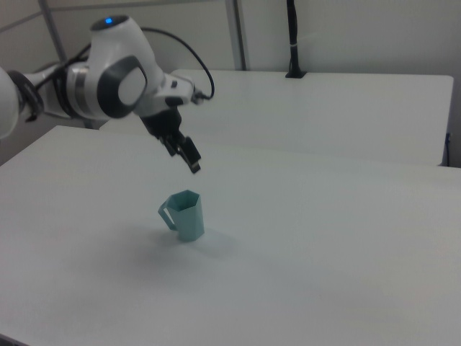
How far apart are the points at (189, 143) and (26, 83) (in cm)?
30.8
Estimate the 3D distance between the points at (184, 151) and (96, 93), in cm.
23.1
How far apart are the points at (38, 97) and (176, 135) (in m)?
0.269
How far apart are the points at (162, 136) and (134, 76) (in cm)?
21.3
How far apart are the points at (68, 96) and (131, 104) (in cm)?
10.0
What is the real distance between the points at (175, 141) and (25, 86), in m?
0.295
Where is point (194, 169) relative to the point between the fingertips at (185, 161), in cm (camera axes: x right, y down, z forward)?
2.3, 1.6, -5.2
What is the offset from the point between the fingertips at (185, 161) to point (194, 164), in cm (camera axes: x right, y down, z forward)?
2.5, 0.7, -5.6
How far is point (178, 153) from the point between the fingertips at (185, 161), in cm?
7.8
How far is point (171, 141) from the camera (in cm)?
88.9
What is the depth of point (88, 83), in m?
0.685
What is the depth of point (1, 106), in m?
0.515
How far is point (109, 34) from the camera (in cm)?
70.3
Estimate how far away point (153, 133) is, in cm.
86.5
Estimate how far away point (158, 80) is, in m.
0.791
